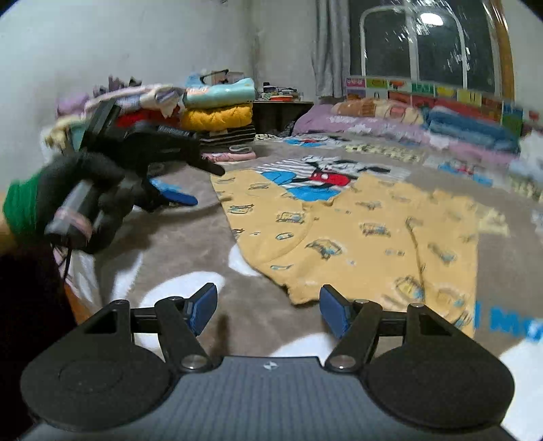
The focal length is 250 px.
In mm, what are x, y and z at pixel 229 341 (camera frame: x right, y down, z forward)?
(-25, 71, 149)

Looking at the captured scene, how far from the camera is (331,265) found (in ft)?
0.682

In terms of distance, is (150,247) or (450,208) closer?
(150,247)

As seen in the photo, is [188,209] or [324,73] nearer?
[188,209]

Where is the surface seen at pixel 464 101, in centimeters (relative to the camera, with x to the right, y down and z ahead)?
(125.6, -82.6, 110.5)

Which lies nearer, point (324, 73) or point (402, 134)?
point (402, 134)

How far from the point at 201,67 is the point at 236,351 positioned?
215.5cm

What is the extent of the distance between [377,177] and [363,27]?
69.18 inches

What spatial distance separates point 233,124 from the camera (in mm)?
586

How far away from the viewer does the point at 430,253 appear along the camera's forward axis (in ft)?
0.672

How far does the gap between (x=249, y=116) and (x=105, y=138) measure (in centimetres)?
42.3

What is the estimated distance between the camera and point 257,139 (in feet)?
3.391

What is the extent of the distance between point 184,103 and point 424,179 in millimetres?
591

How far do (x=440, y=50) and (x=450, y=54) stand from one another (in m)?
0.077

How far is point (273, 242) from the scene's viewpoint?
0.793 ft

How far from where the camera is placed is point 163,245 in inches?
9.97

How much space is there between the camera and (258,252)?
22.8cm

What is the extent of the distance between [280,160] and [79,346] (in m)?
0.616

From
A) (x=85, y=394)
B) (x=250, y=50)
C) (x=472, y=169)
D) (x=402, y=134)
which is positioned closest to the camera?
(x=85, y=394)

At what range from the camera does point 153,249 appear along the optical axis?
0.248m

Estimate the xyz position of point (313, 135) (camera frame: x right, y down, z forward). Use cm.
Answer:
(21.0, -44.8, 113.1)

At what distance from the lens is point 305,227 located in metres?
0.268

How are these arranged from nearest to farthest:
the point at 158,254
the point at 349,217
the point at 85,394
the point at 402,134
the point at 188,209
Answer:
the point at 85,394
the point at 158,254
the point at 349,217
the point at 188,209
the point at 402,134
